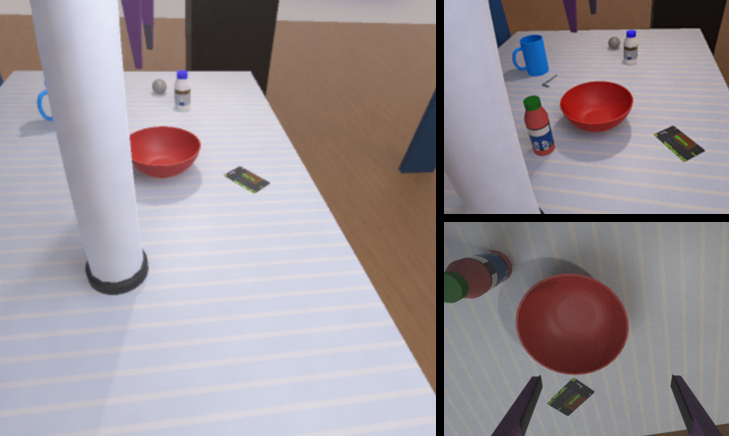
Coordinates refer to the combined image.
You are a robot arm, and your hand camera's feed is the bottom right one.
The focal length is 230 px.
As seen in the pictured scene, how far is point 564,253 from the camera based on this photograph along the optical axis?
332mm

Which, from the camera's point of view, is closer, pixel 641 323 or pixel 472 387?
pixel 641 323

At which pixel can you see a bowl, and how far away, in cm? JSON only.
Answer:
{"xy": [572, 323], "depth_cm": 37.6}

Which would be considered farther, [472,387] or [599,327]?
[472,387]

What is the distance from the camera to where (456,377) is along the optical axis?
17.43 inches

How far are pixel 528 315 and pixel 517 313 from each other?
2.7 centimetres

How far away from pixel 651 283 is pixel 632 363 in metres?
0.15

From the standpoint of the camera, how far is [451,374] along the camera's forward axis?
1.446 ft

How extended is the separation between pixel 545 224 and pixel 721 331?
12.97 inches

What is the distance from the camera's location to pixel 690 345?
1.263 feet

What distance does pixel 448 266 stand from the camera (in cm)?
25.9

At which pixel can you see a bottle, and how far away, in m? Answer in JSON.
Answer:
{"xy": [471, 276], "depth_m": 0.255}

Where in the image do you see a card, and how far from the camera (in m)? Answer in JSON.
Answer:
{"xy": [571, 397], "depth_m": 0.450}

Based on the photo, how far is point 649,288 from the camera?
0.35 meters

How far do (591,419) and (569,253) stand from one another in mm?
336

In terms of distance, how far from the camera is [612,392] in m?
0.44

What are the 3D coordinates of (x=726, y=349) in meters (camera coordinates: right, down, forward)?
(0.254, 0.038, 0.384)

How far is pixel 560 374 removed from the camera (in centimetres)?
42.8

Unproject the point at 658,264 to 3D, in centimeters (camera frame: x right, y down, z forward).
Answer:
(10.9, -9.7, 32.9)
